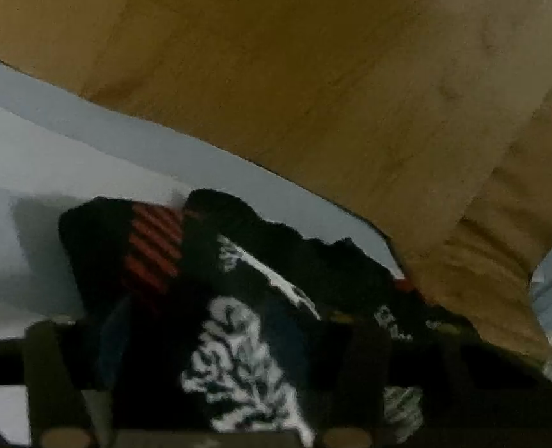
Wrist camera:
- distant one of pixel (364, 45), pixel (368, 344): pixel (364, 45)
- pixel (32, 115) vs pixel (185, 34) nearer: pixel (32, 115)
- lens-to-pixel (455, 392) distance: 0.07m
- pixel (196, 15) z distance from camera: 0.28m
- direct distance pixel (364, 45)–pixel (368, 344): 0.28m
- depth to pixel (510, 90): 0.39m
